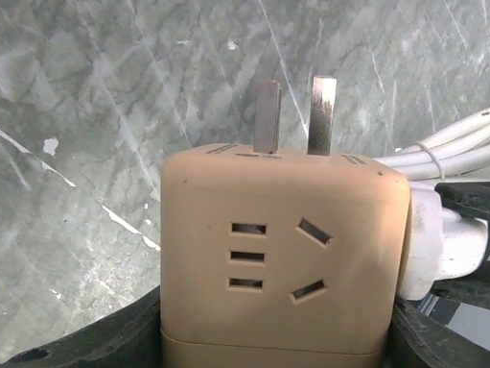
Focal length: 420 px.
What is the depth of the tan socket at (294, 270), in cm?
9.4
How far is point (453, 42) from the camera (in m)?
0.344
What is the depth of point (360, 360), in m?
0.098
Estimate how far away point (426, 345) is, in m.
0.085
